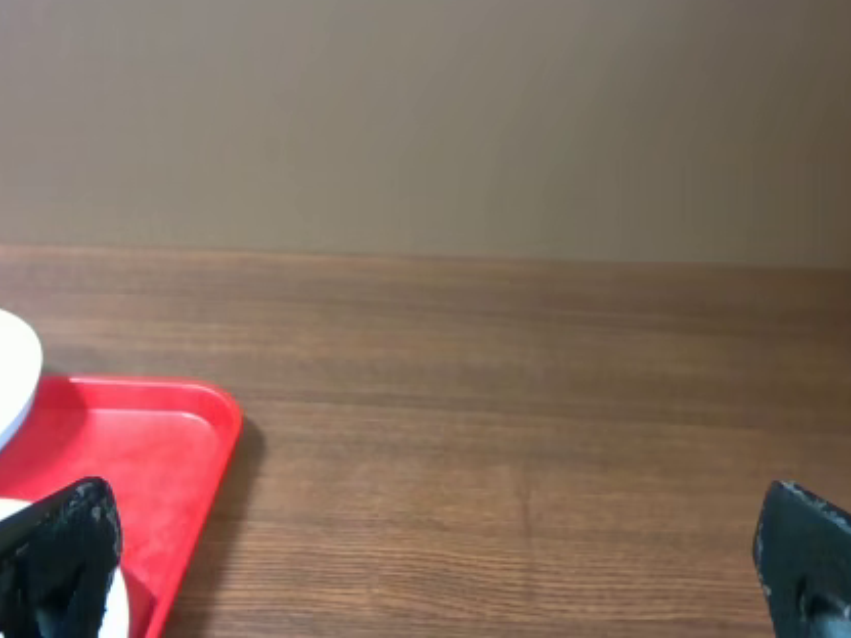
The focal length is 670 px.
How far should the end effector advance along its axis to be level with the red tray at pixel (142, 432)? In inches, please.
around 9.2 inches
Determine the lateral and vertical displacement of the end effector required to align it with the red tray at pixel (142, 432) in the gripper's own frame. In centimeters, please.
left by 17.3 centimeters / down by 17.4 centimeters
